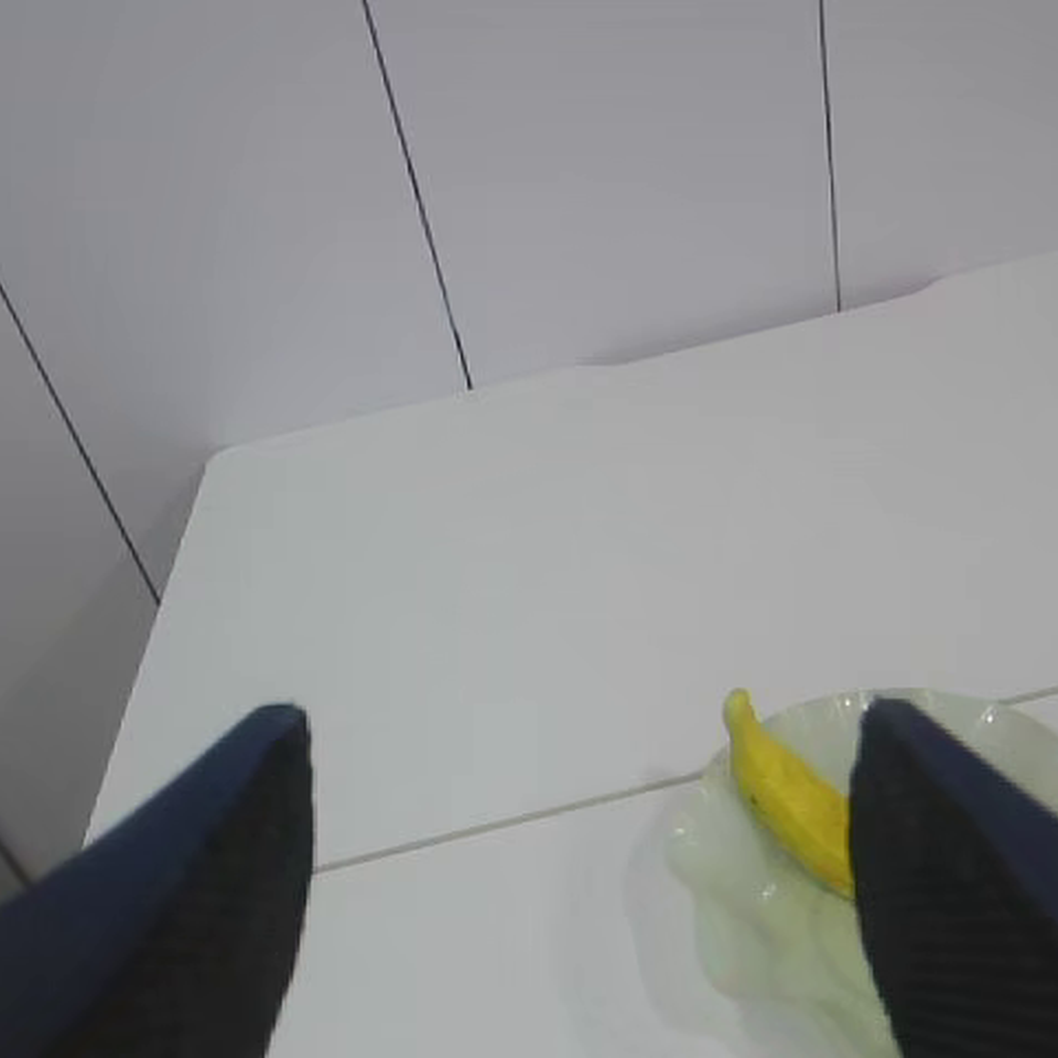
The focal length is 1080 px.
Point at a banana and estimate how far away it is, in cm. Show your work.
Pixel: (794, 803)
Endpoints: (760, 822), (813, 772)
Span in pixels = √((813 - 760)² + (822 - 772)²) = 73 px
Actual span ≈ 3.7 cm
Depth = focal length · actual span / span in pixels = 1080 · 3.7 / 73 = 54.7 cm
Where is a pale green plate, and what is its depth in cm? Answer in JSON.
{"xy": [774, 935], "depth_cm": 53.0}
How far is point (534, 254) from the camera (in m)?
1.09
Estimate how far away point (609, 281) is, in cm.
111.0
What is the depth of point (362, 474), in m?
1.05
